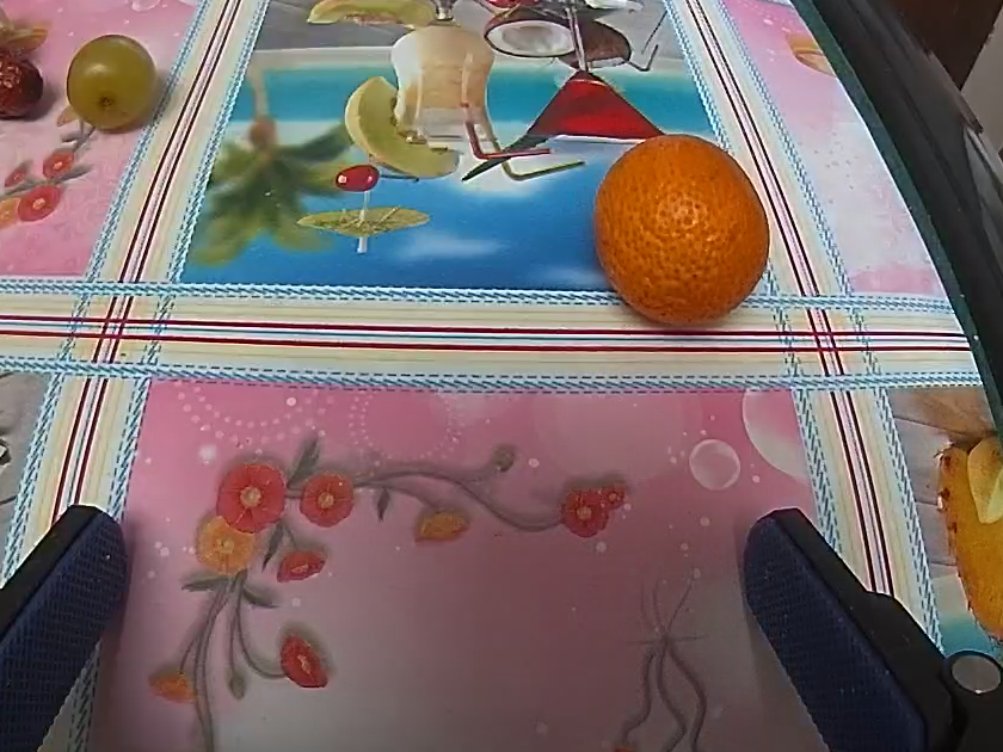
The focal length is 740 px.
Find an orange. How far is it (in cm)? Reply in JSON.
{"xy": [676, 211], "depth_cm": 11.9}
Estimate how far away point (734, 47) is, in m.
0.199
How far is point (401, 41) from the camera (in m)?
0.196
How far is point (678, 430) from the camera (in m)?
0.125
